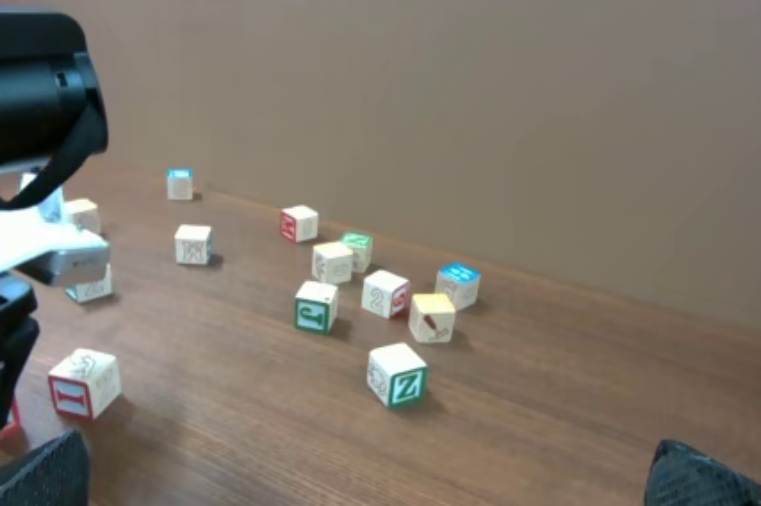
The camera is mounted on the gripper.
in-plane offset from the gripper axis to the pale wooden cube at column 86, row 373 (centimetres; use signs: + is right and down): [-17.5, 14.2]
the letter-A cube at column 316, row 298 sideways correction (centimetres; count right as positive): -4.5
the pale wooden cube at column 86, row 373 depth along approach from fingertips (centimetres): 21.9
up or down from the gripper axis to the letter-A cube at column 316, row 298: down
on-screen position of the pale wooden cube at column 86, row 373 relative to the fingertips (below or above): above
